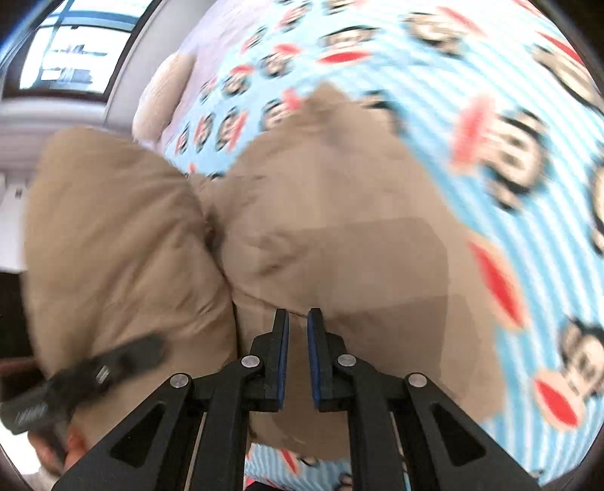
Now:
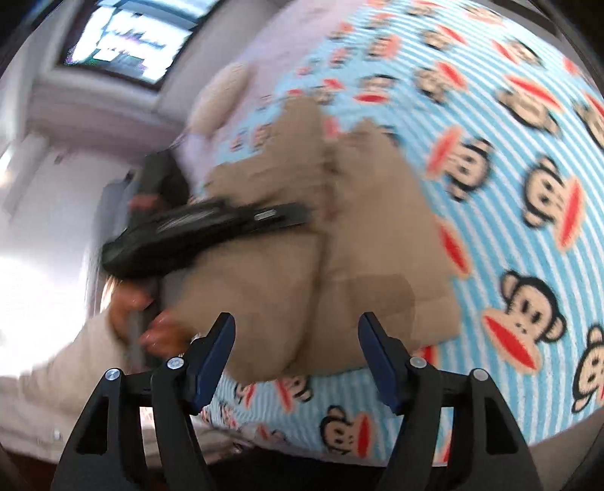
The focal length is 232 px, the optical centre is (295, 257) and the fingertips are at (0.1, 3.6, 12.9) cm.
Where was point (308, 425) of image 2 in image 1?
[319, 486]
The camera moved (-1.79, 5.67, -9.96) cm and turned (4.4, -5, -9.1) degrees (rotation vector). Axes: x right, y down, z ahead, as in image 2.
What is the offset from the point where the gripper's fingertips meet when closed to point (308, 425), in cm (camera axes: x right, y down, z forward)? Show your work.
In image 1: (319, 486)
Lens distortion: too large to triangulate
Depth ≈ 24.5 cm
Right of the camera ≈ 1.6 cm
Down from the camera ≈ 22.0 cm
Offset = (right, down, depth) - fingertips = (1.6, 22.0, 24.5) - (0.1, 3.6, 12.9) = (1.5, 18.4, 11.6) cm
Would closing now pinch that exact spot? no
